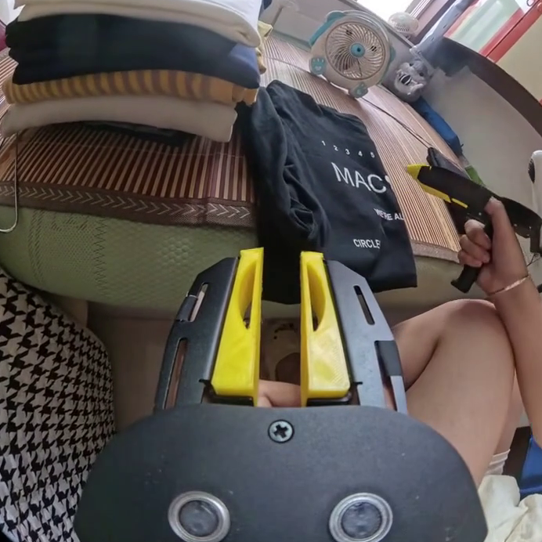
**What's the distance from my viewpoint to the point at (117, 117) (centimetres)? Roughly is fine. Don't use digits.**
eighteen centimetres

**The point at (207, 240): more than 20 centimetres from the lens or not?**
yes

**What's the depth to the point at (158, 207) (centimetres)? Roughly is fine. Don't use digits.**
twenty-two centimetres

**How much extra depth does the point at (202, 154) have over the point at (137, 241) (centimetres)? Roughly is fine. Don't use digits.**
five centimetres

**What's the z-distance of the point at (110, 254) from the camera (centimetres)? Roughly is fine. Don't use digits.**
twenty centimetres

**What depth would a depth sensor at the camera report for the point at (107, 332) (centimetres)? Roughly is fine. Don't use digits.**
forty-nine centimetres

